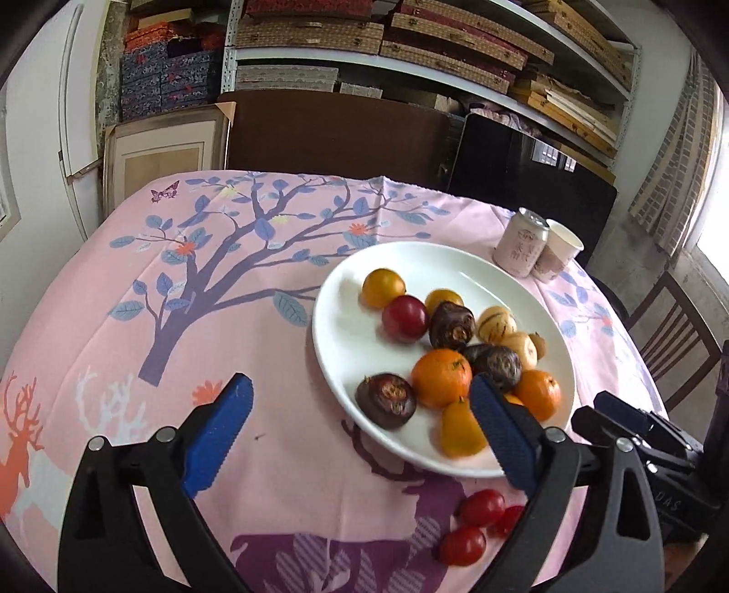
The camera sees the surface at (x=400, y=364) at a depth of 8.9 in.
The surface at (x=415, y=247) lies at a distance from the surface at (x=210, y=143) of about 37.3 in.
How much farther the surface at (x=415, y=247) is than the surface at (x=538, y=403) from the camera: 5.4 in.
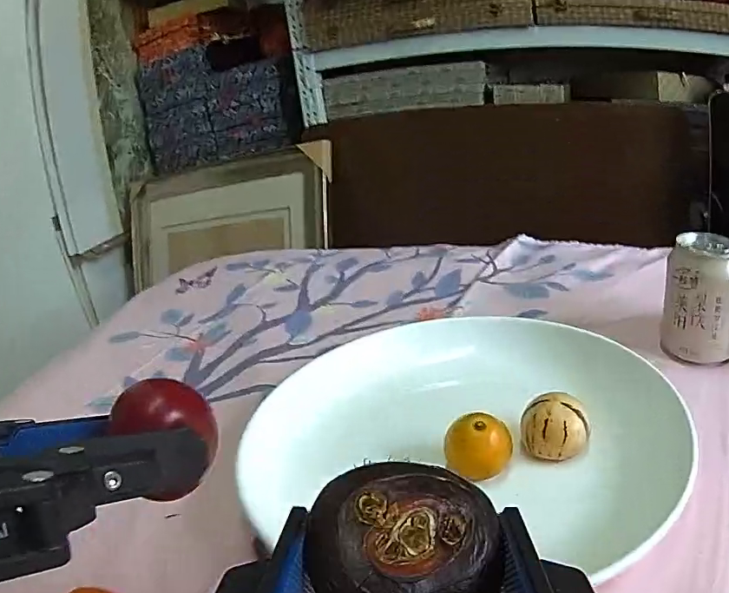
The camera sees the surface at (x=413, y=173) at a depth of 47.6 in.
The surface at (x=594, y=498) lies at a distance from the surface at (x=60, y=533) of about 9.8 in.
How much farther the surface at (x=187, y=113) is than the surface at (x=594, y=498) from the camera: 49.0 in.
